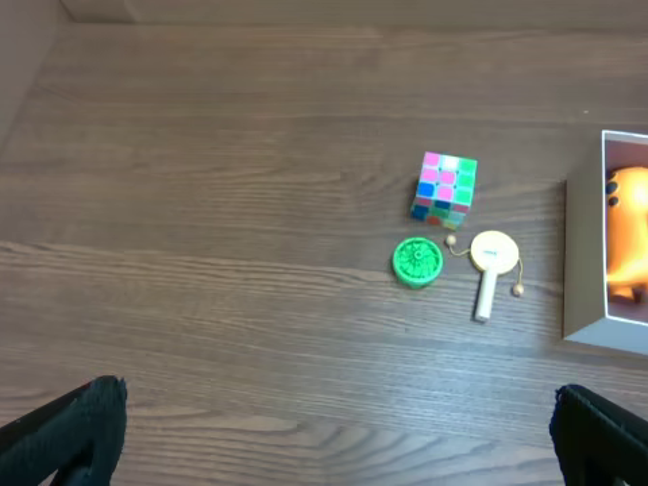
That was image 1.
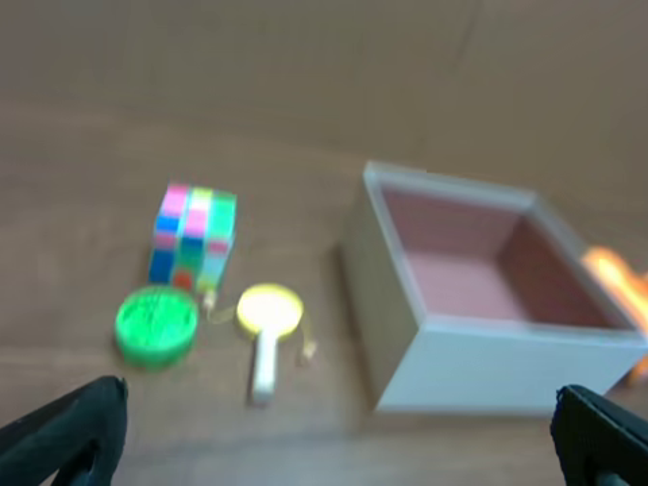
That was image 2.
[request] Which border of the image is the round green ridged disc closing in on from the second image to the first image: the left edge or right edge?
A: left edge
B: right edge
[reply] B
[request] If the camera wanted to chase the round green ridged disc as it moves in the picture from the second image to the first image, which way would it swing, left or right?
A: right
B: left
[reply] A
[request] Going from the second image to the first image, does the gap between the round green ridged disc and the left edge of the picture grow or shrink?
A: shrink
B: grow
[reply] B
